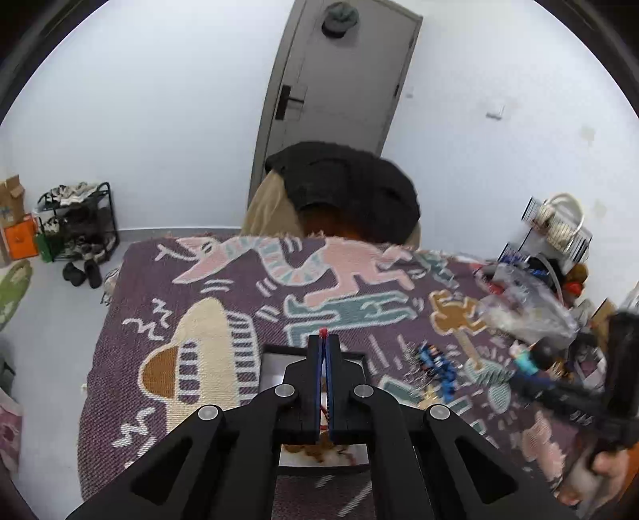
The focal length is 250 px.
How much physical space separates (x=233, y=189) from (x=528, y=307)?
66.15 inches

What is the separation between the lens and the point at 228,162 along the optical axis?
1.387m

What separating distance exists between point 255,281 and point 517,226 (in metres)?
1.029

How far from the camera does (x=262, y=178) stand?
1.522 metres

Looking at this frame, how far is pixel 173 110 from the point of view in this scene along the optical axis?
101.7 centimetres

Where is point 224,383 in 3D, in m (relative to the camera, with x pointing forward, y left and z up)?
(0.233, 0.105, -0.113)

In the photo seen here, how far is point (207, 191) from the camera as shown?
1.466 m

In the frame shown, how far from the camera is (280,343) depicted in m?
0.295

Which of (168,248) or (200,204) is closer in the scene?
(168,248)

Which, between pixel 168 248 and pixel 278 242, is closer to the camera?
pixel 168 248

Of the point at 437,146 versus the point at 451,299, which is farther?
the point at 437,146

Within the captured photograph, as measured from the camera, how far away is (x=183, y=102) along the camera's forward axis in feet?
3.321

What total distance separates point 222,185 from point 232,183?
2.86 inches

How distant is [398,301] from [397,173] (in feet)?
1.646

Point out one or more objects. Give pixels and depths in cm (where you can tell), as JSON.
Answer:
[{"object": "patterned cloth", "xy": [223, 287], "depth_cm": 34.3}, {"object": "black jacket", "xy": [343, 188], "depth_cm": 63.9}, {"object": "black open box", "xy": [275, 359], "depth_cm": 23.1}, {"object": "thin red string bracelet", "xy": [322, 332]}, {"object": "brown bead bracelet", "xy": [314, 450]}]

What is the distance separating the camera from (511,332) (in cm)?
36.9

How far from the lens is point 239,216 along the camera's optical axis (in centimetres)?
168.0

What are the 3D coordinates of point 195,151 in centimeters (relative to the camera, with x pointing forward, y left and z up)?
(125.0, 79.6, 80.0)
